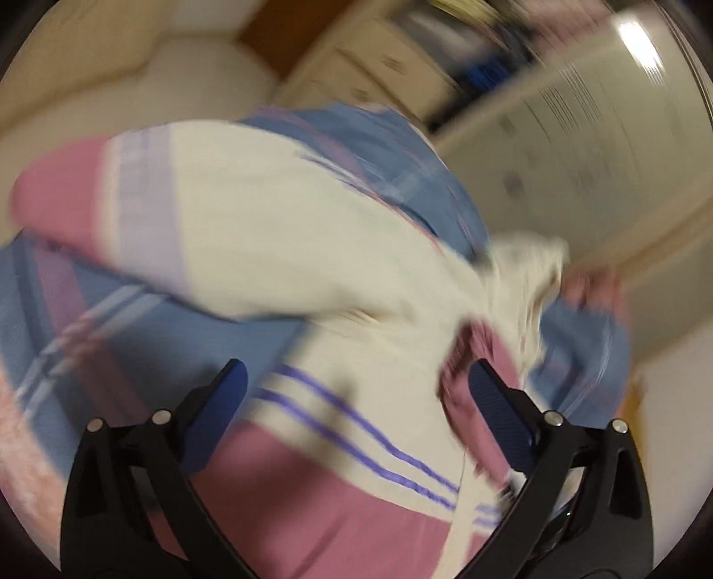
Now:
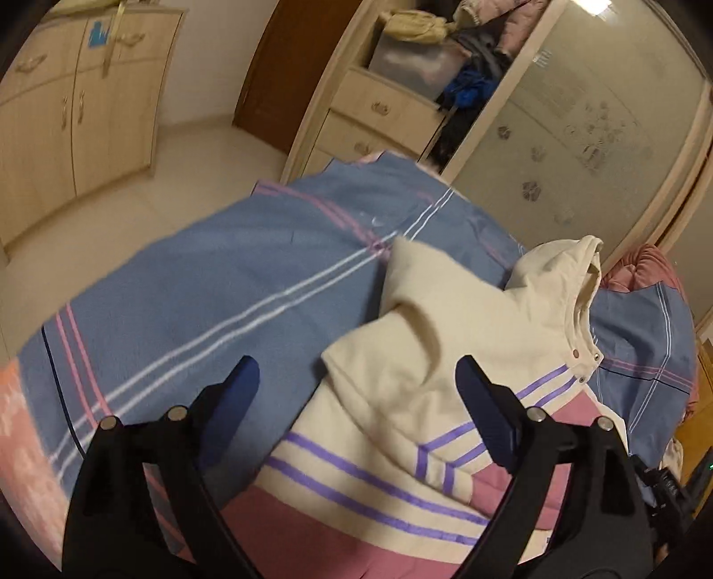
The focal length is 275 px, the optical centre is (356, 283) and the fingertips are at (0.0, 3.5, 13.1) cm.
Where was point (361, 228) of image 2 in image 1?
[354, 171]
